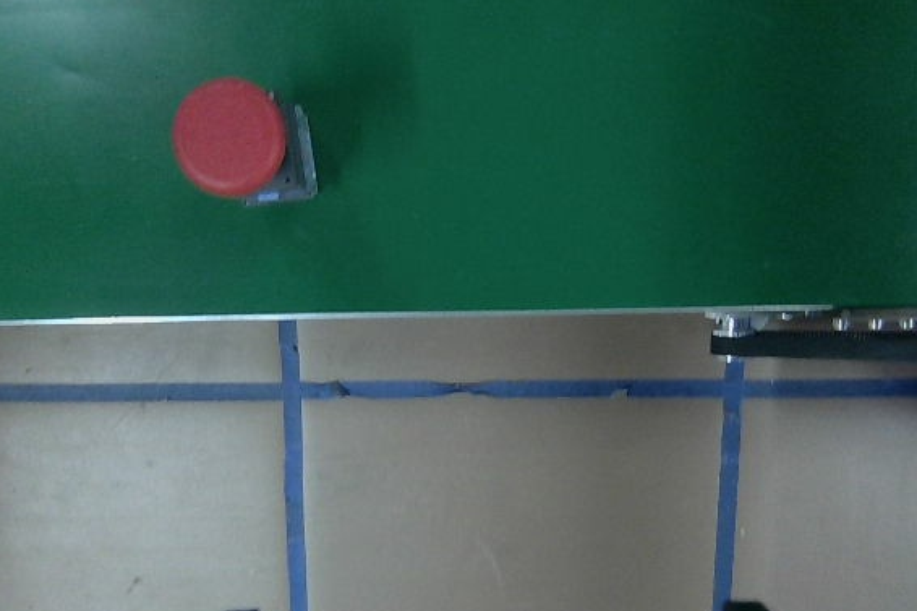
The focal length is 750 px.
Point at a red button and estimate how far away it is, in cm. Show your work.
Location: (227, 130)
Opposite edges: (230, 78), (230, 196)
Size in the image = 196 - 78 = 118 px
Physical size: about 4.0 cm
Depth = focal length * physical size / size in the image = 750 * 4.0 / 118 = 25.4 cm
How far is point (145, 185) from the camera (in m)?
0.319
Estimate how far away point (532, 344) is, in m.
0.395
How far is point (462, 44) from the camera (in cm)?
30.6
